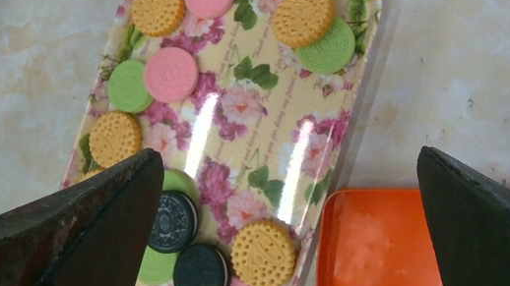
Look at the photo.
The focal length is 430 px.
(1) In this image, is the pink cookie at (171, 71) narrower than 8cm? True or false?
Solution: true
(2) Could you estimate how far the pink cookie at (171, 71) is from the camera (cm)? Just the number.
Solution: 33.9
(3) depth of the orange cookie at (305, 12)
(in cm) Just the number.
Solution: 30.6
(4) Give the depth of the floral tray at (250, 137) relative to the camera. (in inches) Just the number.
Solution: 12.9
